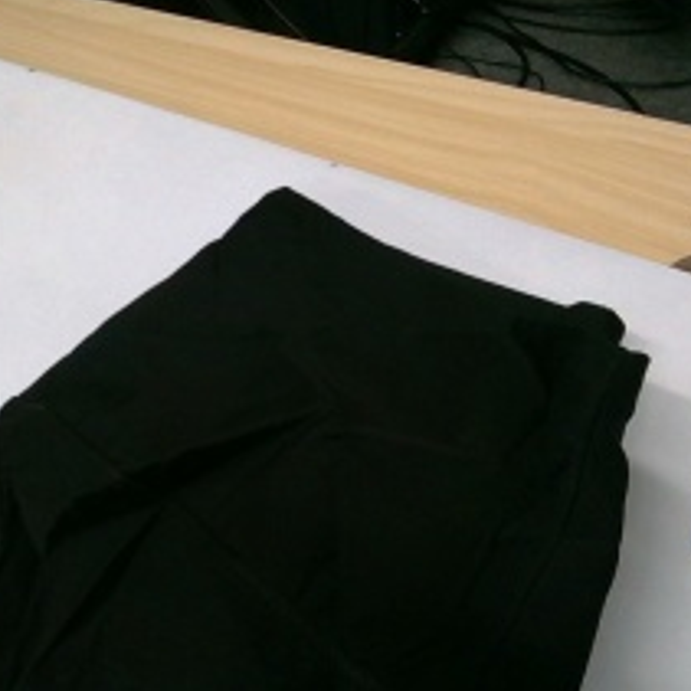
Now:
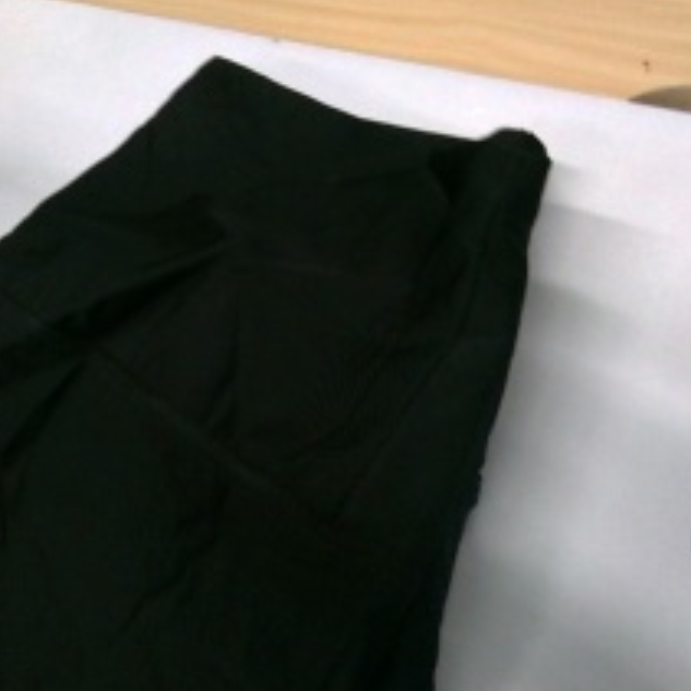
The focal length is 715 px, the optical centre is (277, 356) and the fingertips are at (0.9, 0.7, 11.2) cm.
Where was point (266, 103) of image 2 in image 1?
[338, 242]
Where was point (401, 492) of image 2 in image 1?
out of view
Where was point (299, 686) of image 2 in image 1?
out of view
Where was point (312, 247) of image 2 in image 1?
[398, 409]
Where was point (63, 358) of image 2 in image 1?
[139, 507]
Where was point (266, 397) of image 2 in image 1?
[368, 584]
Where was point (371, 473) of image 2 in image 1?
[484, 683]
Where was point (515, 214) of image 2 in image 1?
[617, 413]
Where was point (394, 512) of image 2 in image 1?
out of view
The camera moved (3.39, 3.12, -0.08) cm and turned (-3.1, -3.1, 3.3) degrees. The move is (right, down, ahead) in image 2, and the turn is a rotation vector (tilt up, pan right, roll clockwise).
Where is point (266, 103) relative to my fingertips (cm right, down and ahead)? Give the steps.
In image 1: (338, 242)
Lens distortion: small
Corrected for the turn = (338, 242) rotated by (3.1, 3.1, -3.3) degrees = (370, 197)
Shift in x = 370 - 266 = 104 px
Pixels from centre = 370 - 277 = 93 px
Depth = (focal length × move right - pixels from centre × move ahead) / shift = (715 × 3.39 - 93 × (-0.08)) / 104 = (2423.85 - (-7.44)) / 104 = 2431.29 / 104 = 23.4 cm
Right of the camera = (x - centre x) × depth / focal length = (266 - 277) × 23.4 / 715 = -0.4 cm
Down from the camera = (y - centre y) × depth / focal length = (103 - 356) × 23.4 / 715 = -8.3 cm
Offset = (right, down, depth) - fingertips = (-0.4, -8.3, 23.4) - (0.9, 0.7, 11.2) = (-1.3, -9.0, 12.2) cm
Would the fingertips close on that exact spot? no
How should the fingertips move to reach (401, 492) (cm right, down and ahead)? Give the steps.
In image 1: out of view, so can't triangulate
Estimated depth ≈ 14.1 cm
Right of the camera = (x - centre x) × depth / focal length = (401 - 277) × 14.1 / 715 = 2.4 cm
Down from the camera = (y - centre y) × depth / focal length = (492 - 356) × 14.1 / 715 = 2.7 cm
Offset = (right, down, depth) - fingertips = (2.4, 2.7, 14.1) - (0.9, 0.7, 11.2) = (1.5, 2.0, 2.9) cm
Would the fingertips close on that exact spot? no
